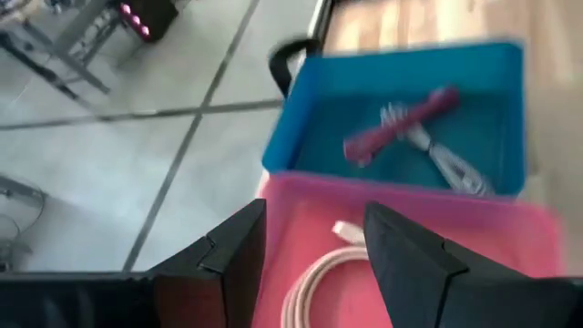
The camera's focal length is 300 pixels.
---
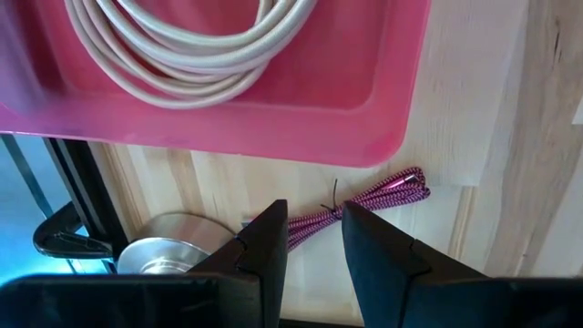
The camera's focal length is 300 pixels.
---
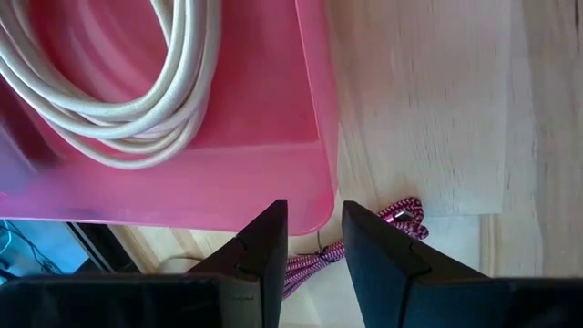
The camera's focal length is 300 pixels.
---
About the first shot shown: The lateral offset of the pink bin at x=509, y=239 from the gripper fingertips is 19 cm right.
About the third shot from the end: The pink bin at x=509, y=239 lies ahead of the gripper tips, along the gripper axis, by 13 cm.
